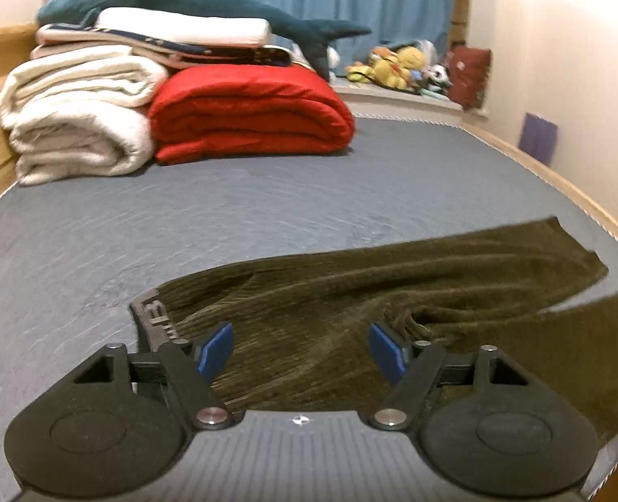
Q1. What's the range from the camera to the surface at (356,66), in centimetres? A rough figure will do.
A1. 155

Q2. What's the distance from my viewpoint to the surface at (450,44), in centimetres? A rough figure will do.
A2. 167

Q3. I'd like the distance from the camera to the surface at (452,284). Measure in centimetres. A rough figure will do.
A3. 40

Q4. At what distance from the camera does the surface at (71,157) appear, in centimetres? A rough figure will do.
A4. 66

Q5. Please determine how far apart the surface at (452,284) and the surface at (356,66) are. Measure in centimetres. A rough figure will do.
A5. 162

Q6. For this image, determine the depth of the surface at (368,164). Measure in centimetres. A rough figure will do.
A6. 85

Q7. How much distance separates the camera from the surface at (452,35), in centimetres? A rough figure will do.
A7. 165

